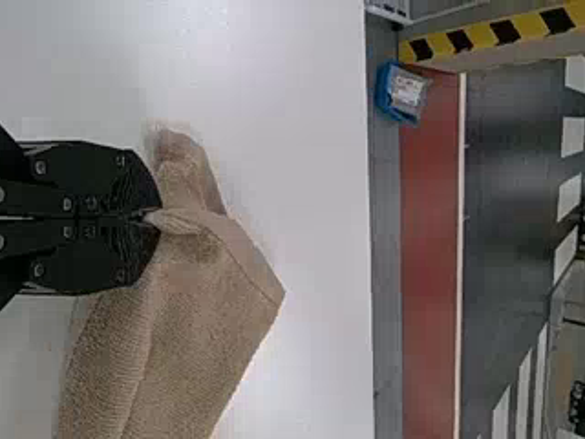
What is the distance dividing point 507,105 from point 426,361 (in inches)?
92.89

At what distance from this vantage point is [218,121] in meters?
0.29

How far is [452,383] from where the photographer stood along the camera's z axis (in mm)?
2988

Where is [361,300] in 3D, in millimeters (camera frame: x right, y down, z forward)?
(75, 89, 435)

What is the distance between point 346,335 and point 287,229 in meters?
0.15

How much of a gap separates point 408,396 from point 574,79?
5788 mm

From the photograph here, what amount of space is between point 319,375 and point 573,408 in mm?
9170

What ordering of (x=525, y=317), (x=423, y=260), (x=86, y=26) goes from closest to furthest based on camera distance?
(x=86, y=26), (x=423, y=260), (x=525, y=317)

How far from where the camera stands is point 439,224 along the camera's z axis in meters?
2.56

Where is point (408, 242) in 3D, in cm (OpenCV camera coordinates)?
(66.1, 13.0, 225.6)

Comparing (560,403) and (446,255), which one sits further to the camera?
(560,403)

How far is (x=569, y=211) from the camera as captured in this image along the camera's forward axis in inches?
248.41

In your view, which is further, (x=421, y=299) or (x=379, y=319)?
(x=421, y=299)

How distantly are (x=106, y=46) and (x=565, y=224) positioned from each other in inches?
290.89

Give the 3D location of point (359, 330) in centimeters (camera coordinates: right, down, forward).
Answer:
(7.4, 12.2, 43.9)

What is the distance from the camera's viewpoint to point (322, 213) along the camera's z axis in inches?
14.87

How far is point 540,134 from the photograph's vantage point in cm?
443.1

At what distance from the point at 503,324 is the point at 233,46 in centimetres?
441.5

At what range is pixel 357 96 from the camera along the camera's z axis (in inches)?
15.66

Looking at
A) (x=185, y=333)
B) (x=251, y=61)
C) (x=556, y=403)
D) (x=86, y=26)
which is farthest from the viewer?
(x=556, y=403)

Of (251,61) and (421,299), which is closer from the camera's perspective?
(251,61)

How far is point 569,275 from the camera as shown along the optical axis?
6.46 m

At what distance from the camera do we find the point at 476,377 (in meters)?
3.41
